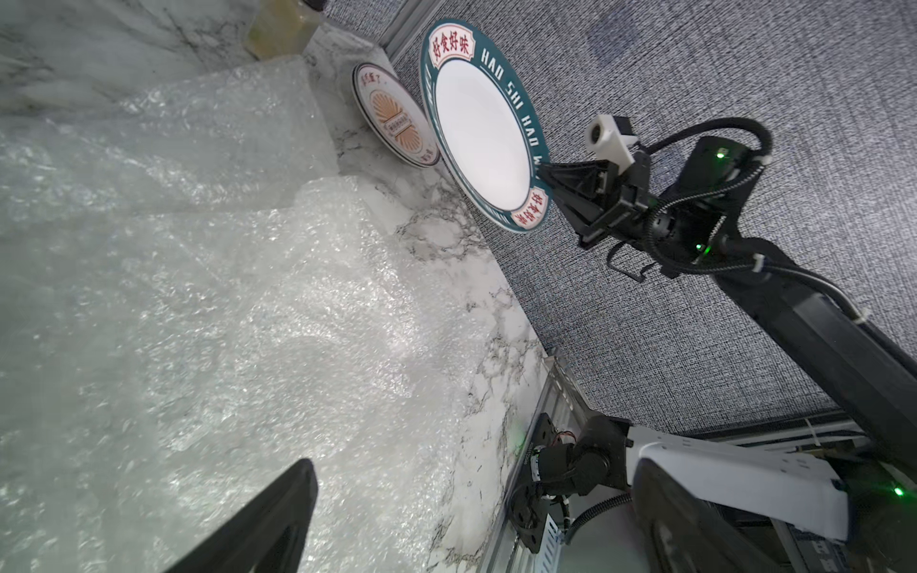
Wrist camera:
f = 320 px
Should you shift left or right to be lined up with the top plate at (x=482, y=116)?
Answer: right
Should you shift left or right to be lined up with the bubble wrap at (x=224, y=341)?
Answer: left
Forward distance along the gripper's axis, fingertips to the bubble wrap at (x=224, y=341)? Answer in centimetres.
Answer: 14.0 cm
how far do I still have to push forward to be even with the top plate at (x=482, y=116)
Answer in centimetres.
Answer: 28.2 cm
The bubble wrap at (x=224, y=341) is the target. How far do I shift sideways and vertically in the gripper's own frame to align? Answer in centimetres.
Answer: left 18.4 cm and down 5.5 cm
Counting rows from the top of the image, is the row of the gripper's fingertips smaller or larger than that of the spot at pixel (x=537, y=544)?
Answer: smaller
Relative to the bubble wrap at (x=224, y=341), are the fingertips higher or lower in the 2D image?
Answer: lower
